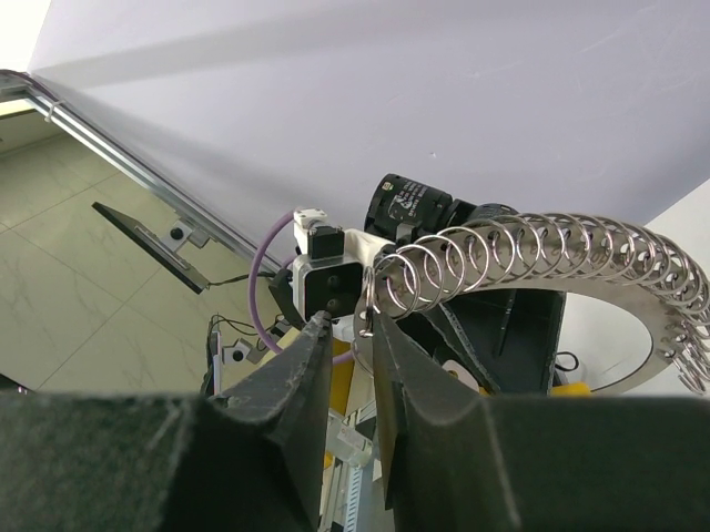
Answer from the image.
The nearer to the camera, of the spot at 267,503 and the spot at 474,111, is the spot at 267,503.
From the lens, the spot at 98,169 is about 135 inches away.
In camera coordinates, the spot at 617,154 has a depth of 27 inches.
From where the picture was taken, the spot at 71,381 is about 99 inches away.
